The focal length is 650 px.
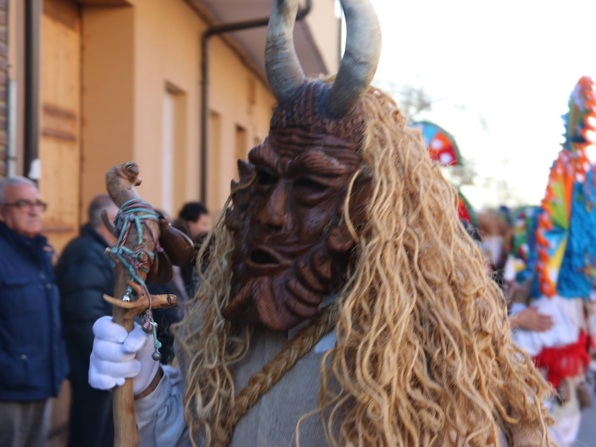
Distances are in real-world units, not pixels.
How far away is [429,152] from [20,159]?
11.9ft

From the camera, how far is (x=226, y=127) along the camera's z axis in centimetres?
936

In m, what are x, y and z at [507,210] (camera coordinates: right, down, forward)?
(2.06, -0.13, 6.35)

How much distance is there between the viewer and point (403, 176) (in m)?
1.51

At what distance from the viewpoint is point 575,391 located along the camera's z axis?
4409mm

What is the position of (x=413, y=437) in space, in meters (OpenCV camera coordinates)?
(0.24, 0.44, 1.32)

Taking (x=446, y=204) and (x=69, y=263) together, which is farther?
(x=69, y=263)

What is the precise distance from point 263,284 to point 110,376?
420mm

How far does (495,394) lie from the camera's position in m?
1.45

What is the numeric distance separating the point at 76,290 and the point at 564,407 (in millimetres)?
3198

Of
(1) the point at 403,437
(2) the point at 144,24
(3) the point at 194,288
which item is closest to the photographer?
(1) the point at 403,437

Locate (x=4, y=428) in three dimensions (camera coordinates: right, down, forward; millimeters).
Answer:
(-1465, 1023, 3220)

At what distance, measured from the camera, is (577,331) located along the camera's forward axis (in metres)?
4.30

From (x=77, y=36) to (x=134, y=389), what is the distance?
5.04 meters

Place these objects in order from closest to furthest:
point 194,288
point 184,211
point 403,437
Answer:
point 403,437 < point 194,288 < point 184,211

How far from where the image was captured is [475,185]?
1756cm

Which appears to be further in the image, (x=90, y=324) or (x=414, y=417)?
(x=90, y=324)

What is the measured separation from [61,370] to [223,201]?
235 inches

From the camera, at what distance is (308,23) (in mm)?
8493

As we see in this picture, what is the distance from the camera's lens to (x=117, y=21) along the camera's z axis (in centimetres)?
585

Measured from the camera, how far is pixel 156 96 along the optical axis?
6.45 meters

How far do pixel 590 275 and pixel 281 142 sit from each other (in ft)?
10.8

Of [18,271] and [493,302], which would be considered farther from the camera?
[18,271]
